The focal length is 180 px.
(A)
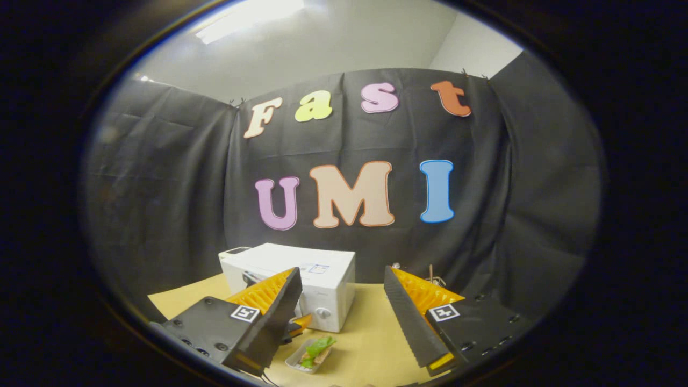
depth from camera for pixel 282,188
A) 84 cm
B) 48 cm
A) 84 cm
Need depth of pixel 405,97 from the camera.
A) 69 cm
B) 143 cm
A) 69 cm
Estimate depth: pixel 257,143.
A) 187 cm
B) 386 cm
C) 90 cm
C) 90 cm
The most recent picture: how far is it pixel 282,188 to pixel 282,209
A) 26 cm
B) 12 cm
B) 12 cm
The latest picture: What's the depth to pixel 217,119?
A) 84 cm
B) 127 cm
A) 84 cm
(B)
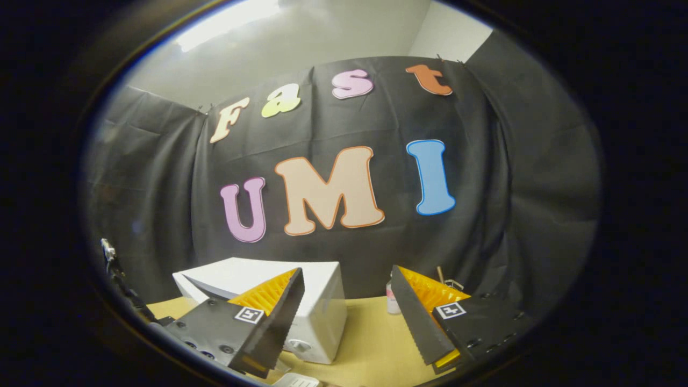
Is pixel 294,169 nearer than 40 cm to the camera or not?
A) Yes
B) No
B) No
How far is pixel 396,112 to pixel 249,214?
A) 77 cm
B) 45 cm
A) 77 cm
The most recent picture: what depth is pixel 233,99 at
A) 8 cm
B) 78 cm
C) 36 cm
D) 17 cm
B) 78 cm
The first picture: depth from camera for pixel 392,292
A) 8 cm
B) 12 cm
B) 12 cm
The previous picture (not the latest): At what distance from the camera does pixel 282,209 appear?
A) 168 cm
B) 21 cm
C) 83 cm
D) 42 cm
C) 83 cm
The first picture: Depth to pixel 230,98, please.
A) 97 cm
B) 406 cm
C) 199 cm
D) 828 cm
A) 97 cm
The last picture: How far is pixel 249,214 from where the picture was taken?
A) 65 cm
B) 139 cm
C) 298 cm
A) 65 cm
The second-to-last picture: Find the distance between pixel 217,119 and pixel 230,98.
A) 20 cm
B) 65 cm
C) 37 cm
C) 37 cm
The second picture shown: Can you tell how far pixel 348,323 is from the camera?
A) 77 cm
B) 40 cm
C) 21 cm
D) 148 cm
B) 40 cm
